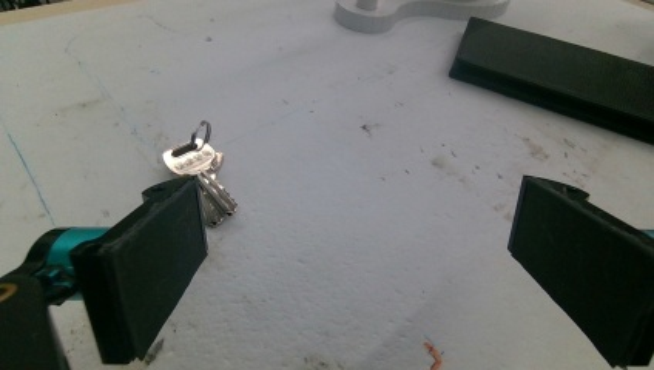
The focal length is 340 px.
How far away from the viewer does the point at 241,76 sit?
0.798ft

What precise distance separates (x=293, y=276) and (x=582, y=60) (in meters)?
0.30

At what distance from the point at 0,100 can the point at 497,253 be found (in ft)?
0.98

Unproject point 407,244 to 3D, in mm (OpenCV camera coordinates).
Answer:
(40, 29, 166)

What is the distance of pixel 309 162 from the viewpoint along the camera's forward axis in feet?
0.64

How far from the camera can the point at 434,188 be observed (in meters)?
0.19

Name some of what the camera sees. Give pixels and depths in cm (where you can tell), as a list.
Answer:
- black case (556, 73): 25.9 cm
- keys (201, 173)

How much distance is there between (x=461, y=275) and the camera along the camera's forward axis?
6.24 inches

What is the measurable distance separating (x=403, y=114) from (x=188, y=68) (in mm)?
158

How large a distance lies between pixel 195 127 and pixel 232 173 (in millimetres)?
45

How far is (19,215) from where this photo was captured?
0.15m

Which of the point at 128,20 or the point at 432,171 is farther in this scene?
the point at 128,20

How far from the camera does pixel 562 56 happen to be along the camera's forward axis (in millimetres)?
277

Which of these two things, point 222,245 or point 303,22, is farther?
point 303,22

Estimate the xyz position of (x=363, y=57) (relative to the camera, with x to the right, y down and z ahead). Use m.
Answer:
(0.030, -0.106, 0.277)

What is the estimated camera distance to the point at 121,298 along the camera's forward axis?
6.1cm

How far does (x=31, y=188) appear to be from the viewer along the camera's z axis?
0.537 ft
